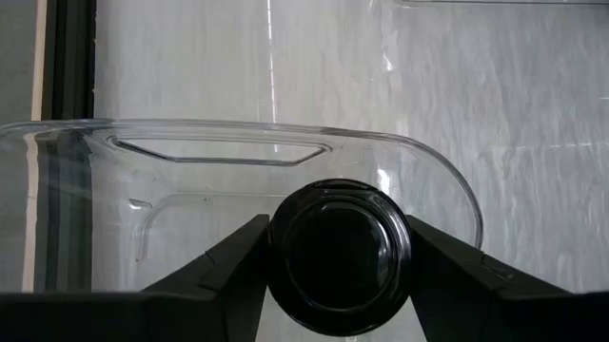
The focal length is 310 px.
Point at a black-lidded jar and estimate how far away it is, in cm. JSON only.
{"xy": [340, 255], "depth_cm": 8.6}
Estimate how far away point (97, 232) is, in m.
0.19
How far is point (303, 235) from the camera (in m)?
0.09
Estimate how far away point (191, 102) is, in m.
0.21
